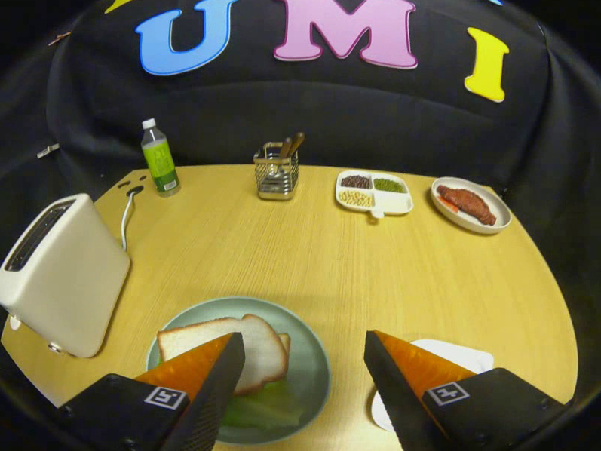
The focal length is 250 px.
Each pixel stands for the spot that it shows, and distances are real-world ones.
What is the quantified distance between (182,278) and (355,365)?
282 millimetres

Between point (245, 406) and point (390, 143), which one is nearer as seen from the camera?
point (245, 406)

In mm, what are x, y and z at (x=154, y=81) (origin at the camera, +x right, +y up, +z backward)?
(-431, 497, -512)

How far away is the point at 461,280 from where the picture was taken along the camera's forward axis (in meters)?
0.317

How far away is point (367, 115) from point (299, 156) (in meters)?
0.232

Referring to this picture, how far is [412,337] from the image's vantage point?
25.7 cm

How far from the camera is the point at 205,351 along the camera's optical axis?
0.373 feet

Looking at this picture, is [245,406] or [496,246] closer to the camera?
[245,406]

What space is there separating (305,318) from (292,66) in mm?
627

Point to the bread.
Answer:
[247,343]

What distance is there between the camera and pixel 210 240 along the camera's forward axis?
1.359 feet

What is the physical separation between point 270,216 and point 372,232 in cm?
19.3

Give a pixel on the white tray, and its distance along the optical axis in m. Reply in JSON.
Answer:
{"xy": [458, 354], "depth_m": 0.217}

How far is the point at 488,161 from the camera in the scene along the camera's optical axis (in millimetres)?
608

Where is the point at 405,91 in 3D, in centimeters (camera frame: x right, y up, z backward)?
(26.6, 40.5, -51.1)

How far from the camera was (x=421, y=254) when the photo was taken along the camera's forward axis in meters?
0.371

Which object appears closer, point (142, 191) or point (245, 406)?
point (245, 406)

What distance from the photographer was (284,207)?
49.3cm

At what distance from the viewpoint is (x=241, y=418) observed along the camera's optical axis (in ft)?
0.556
